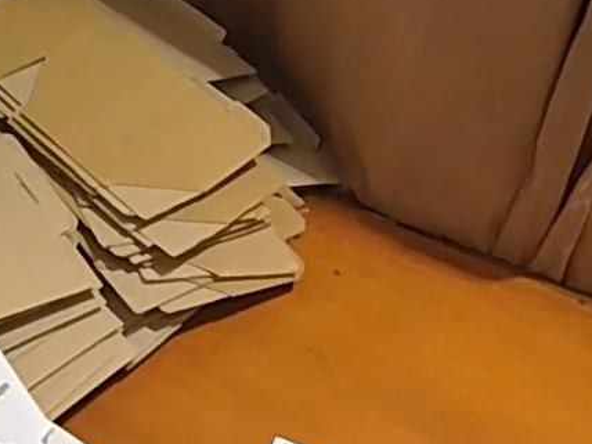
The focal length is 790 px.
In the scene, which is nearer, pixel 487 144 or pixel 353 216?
pixel 487 144

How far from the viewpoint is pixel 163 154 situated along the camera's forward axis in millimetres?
803

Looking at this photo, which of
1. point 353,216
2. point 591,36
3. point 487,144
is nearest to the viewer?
point 591,36

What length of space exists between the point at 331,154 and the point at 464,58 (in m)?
0.28

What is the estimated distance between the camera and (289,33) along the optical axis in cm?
94.1

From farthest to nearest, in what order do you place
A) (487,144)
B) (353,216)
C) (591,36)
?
(353,216), (487,144), (591,36)

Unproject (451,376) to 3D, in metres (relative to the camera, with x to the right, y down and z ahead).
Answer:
(0.150, 0.151, 0.812)

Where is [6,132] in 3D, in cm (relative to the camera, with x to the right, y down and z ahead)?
(-30.5, -9.4, 79.7)

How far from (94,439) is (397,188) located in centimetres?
42.3

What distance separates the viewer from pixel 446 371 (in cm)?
81.6

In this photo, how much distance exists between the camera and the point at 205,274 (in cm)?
77.2

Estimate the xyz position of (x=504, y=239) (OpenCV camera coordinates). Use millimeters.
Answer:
(224, 18, 904)

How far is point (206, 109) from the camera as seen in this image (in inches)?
32.71

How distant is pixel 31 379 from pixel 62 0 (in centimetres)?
46.5

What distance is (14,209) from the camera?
71.7cm

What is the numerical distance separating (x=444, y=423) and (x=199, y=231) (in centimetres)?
29.2

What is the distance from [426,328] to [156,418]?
1.005 feet

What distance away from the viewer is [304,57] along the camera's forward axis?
36.56 inches

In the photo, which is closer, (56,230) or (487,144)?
(56,230)

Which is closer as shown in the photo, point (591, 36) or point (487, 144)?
point (591, 36)

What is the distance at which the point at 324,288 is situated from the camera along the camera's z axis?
34.36 inches

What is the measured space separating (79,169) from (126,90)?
11.5 centimetres

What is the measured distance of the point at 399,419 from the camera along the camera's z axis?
0.77 m
